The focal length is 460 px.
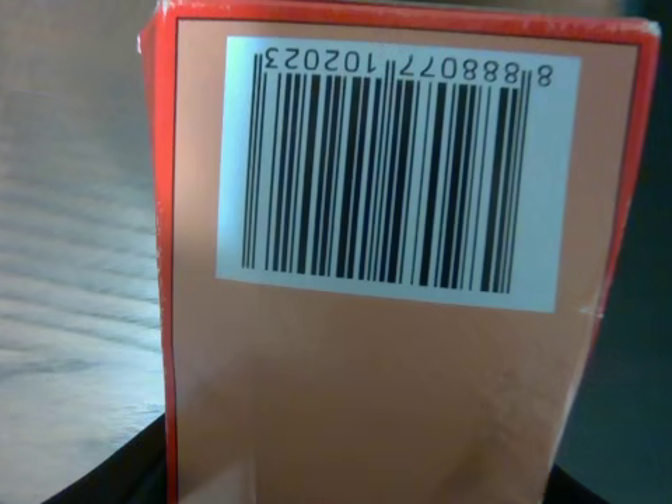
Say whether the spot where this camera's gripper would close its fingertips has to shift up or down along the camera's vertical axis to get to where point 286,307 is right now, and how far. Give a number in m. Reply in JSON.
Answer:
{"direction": "up", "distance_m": 0.027}

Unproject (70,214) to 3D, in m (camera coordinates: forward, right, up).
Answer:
(0.129, -0.076, 0.011)

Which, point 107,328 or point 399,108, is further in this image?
point 107,328

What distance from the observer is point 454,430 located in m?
0.061

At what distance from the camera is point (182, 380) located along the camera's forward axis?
62 mm

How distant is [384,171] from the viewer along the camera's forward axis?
55 mm

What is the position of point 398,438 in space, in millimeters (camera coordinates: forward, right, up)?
(61, 8, -25)

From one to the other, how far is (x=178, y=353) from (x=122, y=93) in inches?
3.58

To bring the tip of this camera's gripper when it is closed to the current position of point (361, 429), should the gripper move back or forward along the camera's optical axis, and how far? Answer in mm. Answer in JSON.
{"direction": "back", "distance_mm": 34}

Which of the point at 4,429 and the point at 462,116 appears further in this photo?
the point at 4,429

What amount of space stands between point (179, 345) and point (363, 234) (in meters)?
0.029

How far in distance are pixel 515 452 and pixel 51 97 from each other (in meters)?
0.136

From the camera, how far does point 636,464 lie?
164 millimetres

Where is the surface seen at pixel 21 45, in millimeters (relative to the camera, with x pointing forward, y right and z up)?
(117, -83, 54)

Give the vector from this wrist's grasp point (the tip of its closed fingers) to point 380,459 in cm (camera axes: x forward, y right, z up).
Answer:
(-3.3, 0.9, 0.5)

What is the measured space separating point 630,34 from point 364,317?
4.4 centimetres

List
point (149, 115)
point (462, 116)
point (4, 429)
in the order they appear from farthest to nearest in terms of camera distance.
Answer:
point (4, 429), point (149, 115), point (462, 116)

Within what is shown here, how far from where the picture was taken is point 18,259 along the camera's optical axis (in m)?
0.130

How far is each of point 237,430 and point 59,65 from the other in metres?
0.111

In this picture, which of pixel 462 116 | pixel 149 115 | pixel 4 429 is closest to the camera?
pixel 462 116

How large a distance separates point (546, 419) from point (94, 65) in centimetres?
13.1

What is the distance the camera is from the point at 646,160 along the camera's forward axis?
0.450 ft

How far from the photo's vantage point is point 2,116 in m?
0.121

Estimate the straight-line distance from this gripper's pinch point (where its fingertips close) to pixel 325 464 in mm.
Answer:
32

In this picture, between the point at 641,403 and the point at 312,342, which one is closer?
the point at 312,342

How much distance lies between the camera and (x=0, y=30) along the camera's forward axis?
115mm

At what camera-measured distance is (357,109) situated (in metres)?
0.054
